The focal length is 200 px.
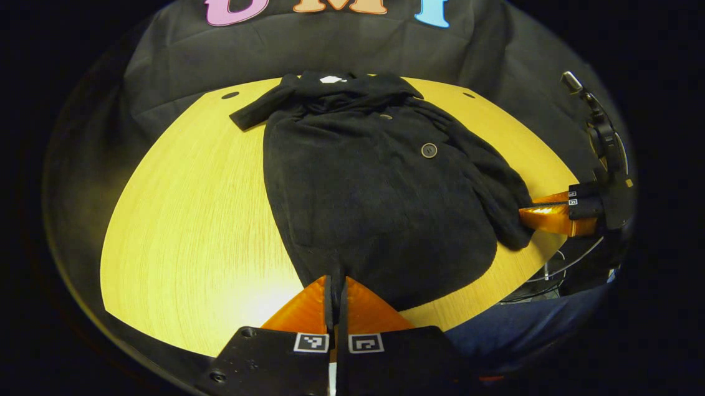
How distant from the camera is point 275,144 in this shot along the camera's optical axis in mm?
213

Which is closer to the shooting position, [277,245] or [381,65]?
[277,245]

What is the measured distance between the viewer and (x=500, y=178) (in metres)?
0.187

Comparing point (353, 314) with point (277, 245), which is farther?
point (277, 245)

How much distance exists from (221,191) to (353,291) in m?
0.166

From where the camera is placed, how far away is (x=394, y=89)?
301mm

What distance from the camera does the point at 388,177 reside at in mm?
191

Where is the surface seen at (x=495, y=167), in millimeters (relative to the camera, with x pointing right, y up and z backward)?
(172, 40, -189)

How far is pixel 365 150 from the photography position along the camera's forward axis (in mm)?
219

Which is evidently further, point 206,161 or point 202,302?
point 206,161

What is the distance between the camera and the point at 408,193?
0.178 meters

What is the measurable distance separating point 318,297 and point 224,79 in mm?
790

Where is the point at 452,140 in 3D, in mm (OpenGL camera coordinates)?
(139, 89, -236)

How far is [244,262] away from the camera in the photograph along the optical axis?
12.9 centimetres

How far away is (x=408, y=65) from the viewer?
57.5cm

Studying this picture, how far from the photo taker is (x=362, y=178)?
188 millimetres

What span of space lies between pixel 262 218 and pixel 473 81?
3.373 feet

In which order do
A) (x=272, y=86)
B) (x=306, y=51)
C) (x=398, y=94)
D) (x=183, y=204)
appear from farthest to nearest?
1. (x=306, y=51)
2. (x=272, y=86)
3. (x=398, y=94)
4. (x=183, y=204)

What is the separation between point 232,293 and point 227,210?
3.47 inches

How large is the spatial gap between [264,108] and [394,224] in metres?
0.262

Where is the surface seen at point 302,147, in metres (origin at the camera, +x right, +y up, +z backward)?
(-0.056, 0.065, -0.213)

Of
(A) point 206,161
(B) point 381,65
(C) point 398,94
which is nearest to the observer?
(A) point 206,161

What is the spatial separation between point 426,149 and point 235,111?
1.144ft
